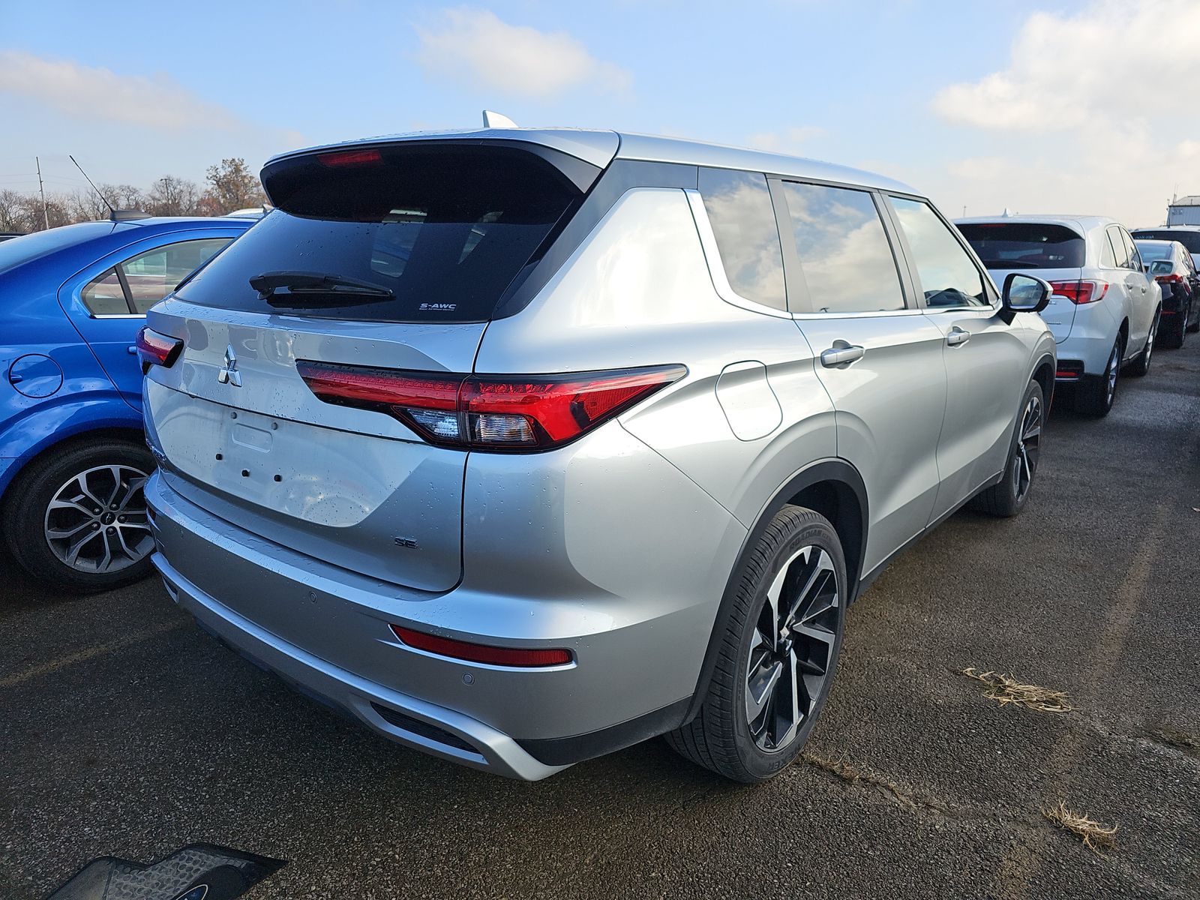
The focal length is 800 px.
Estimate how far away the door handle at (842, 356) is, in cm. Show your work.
Endpoints: (819, 356), (864, 353)
Real span ≈ 11.2 cm
Span in pixels = √((864 - 819)² + (356 - 353)²) = 45 px
Distance = focal length × real span / span in pixels = 800 × 11.2 / 45 = 199.1 cm
